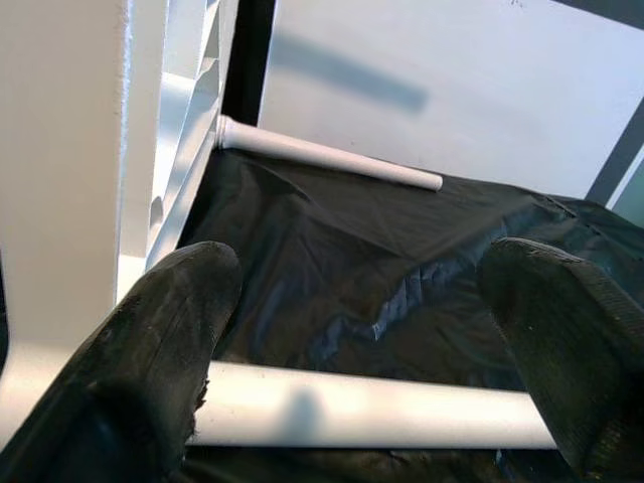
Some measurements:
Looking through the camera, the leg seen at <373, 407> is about 22.5 centimeters away.
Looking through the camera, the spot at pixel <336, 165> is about 63.4 centimeters away.
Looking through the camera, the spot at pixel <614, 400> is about 6.1 centimeters away.
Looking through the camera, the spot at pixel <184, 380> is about 7.1 centimeters away.
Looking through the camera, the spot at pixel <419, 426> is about 23.2 centimeters away.
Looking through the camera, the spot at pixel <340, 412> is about 21.7 centimeters away.
